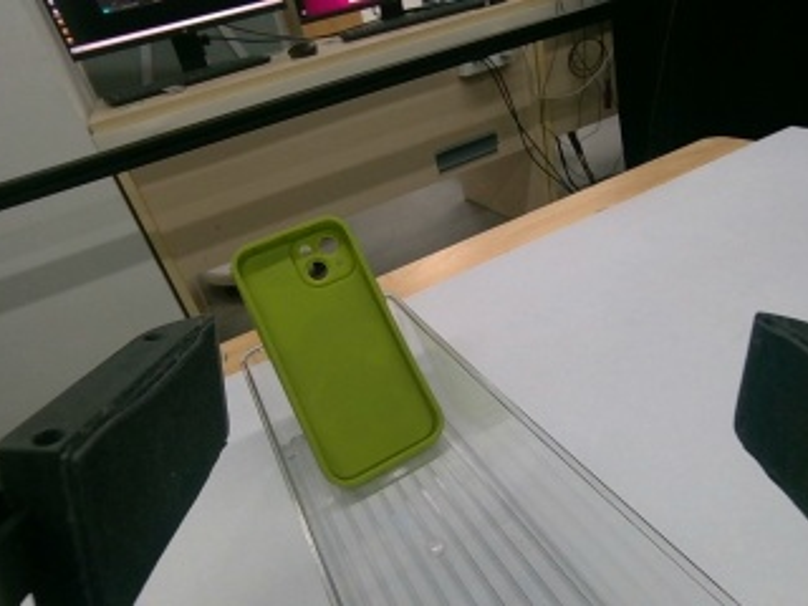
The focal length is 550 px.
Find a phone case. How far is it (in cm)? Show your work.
Pixel: (362, 397)
Edges: (280, 236), (393, 465)
Size in the image = √((393 - 280)² + (465 - 236)²) = 255 px
True size ≈ 15.3 cm
Distance = focal length × true size / size in the image = 550 × 15.3 / 255 = 33.0 cm
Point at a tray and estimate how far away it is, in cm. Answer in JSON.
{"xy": [488, 523], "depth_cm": 27.2}
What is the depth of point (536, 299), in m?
0.438
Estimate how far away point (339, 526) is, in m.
0.291
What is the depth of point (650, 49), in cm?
137.1
